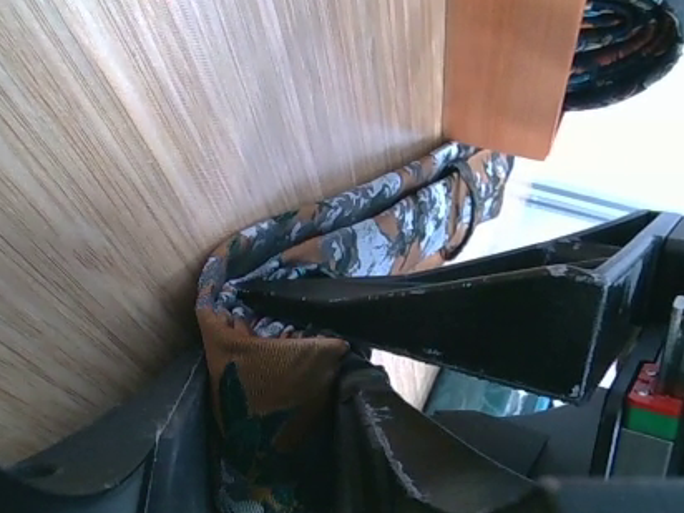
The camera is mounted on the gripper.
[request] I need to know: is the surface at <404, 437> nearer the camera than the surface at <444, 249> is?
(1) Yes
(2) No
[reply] 1
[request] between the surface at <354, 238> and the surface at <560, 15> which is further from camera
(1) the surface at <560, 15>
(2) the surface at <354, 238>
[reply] 1
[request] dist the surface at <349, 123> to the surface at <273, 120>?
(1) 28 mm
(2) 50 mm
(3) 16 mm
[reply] 2
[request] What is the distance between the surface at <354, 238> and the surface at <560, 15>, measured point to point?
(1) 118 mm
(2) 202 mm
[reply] 1
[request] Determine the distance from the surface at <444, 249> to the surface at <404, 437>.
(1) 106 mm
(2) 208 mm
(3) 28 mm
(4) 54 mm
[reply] 2
